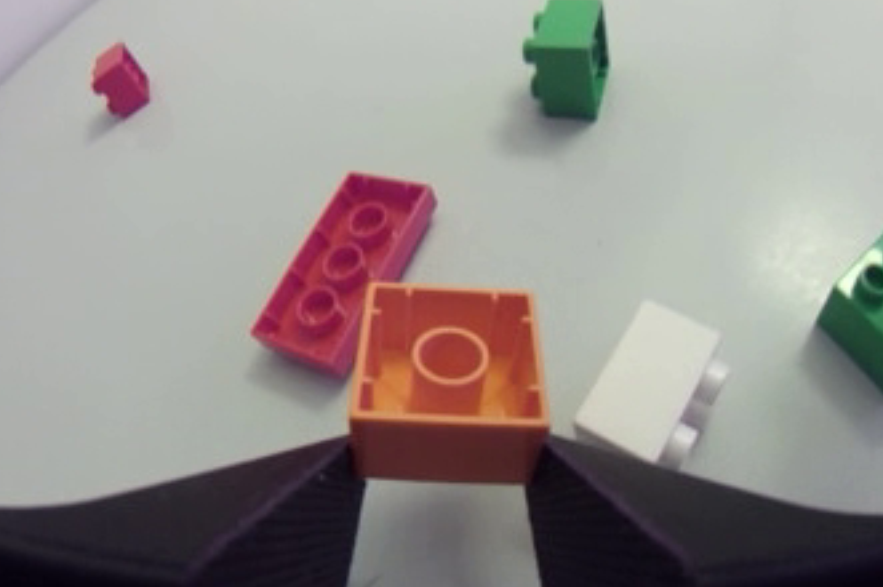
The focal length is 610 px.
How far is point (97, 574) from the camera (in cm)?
3.5
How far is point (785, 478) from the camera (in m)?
0.123
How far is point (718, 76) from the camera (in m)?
0.195
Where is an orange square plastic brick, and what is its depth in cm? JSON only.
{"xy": [449, 385], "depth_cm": 10.4}
